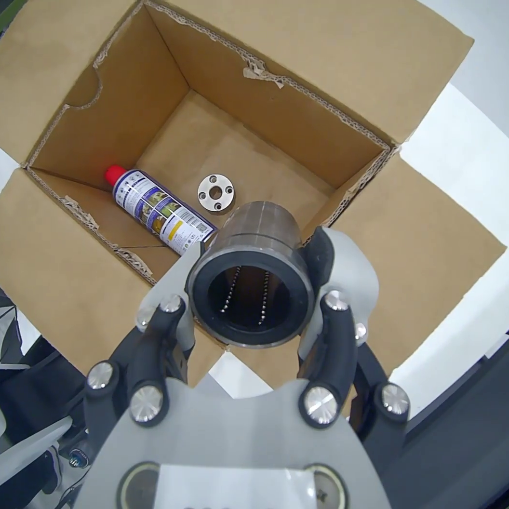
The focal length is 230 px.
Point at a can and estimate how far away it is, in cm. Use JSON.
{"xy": [137, 193], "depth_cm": 32.2}
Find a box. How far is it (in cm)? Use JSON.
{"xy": [300, 101], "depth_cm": 21.9}
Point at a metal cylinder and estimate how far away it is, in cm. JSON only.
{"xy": [250, 292], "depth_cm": 11.9}
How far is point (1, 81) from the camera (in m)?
0.235
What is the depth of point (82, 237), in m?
0.230
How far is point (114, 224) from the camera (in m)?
0.283
